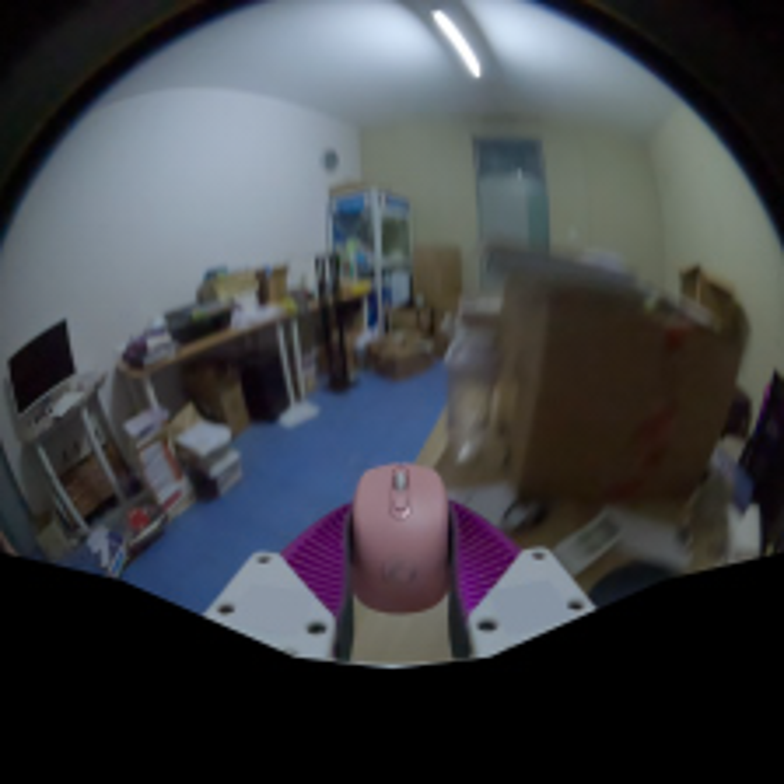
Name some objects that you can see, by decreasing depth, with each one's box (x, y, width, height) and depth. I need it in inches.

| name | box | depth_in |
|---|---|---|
| large cardboard box | [413, 245, 49, 67] | 118.8 |
| large cardboard box | [371, 332, 63, 50] | 104.5 |
| black stand | [315, 256, 35, 136] | 98.0 |
| large cardboard box | [182, 360, 66, 78] | 70.3 |
| wooden desk | [116, 294, 252, 116] | 57.7 |
| stack of papers | [122, 410, 46, 31] | 44.5 |
| clear plastic bottle | [444, 326, 56, 136] | 18.4 |
| wooden desk | [416, 413, 302, 179] | 15.0 |
| large cardboard box | [500, 262, 246, 242] | 12.7 |

